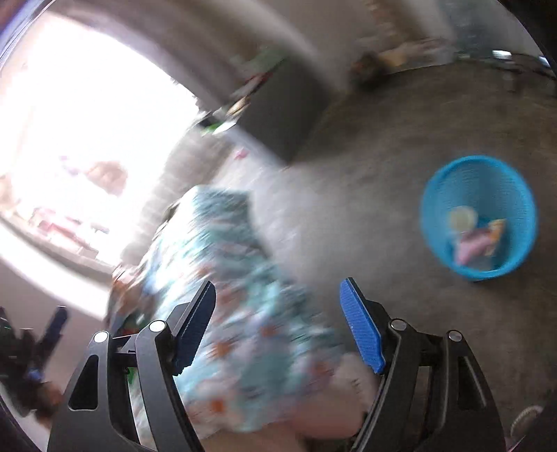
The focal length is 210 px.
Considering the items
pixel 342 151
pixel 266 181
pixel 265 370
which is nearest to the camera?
pixel 265 370

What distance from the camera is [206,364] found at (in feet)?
0.593

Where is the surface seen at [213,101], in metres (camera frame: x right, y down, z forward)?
(-0.405, -0.832, 1.173)

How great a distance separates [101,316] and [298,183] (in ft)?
4.896

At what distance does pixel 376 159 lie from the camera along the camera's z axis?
76.9 cm

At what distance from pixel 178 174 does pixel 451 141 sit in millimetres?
2442

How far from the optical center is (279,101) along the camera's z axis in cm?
107.0

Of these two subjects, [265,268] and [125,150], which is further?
[125,150]

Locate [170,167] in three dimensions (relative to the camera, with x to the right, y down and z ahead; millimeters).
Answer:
(-1191, -702, 2135)

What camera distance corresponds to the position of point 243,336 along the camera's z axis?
206 mm

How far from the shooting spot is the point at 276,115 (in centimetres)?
109.3

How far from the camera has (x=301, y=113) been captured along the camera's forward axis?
115.8 cm

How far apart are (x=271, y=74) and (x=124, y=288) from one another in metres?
1.232

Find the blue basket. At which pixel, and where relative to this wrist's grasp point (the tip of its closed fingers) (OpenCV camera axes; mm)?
(435, 195), offset (345, -111, 238)

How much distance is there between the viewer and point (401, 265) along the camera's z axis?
54.3cm

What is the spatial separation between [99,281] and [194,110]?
6.428ft

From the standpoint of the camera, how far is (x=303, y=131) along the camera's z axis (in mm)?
1205

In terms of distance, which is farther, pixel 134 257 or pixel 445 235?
pixel 134 257
